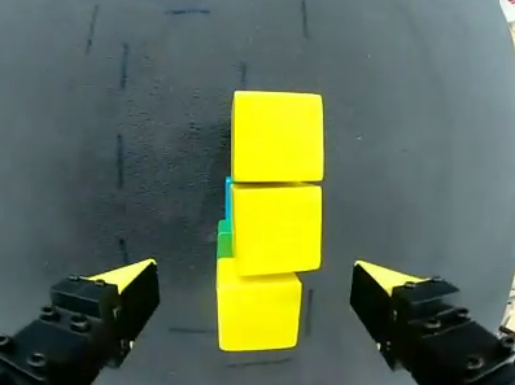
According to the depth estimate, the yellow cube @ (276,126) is 9.0 centimetres from the camera.
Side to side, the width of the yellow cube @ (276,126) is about 3.1 centimetres.
